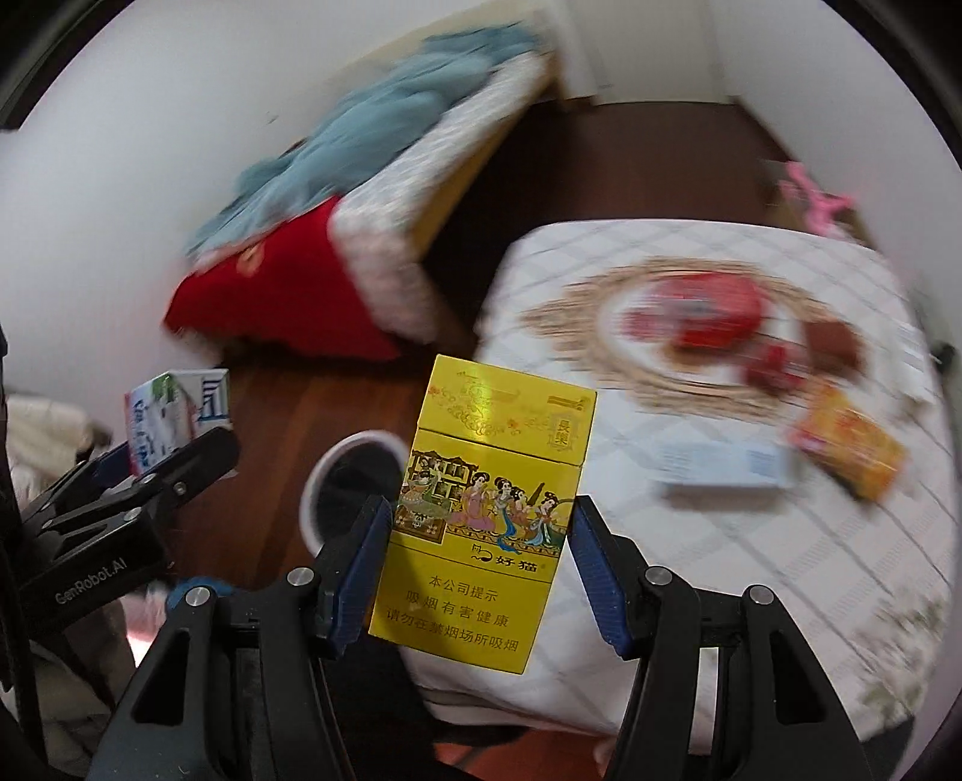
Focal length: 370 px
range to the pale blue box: 23 cm
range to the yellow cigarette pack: 11 cm
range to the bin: 71 cm
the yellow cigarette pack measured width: 5 cm
